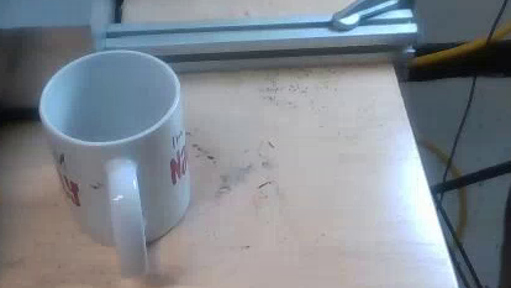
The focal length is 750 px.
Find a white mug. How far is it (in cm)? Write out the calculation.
Position in the image: (111, 106)
Endpoints: (96, 54), (151, 240)
Apparent size = sqrt((151 - 96)^2 + (240 - 54)^2) = 194 px
Actual size: about 11.9 cm
Depth = focal length * actual size / apparent size = 750 * 11.9 / 194 = 46.0 cm
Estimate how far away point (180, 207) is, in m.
0.48
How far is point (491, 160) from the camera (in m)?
1.57
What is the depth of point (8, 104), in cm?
54.8
